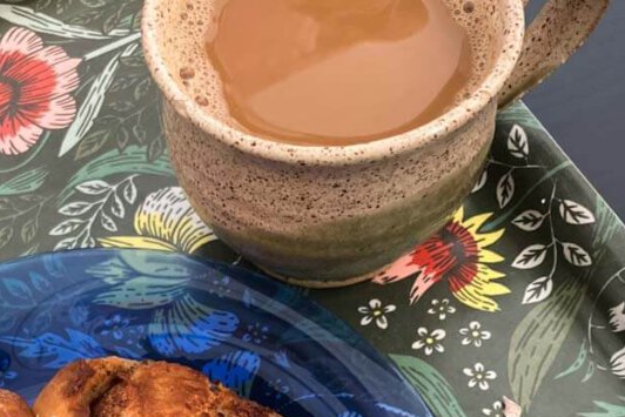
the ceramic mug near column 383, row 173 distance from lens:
387 mm
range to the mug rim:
378 mm
